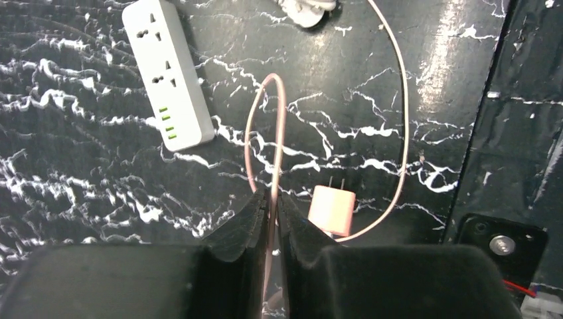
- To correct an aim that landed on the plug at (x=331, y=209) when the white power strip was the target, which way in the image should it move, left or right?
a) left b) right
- a
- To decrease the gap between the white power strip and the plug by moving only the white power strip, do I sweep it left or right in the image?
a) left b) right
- b
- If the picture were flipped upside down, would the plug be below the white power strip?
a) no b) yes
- a
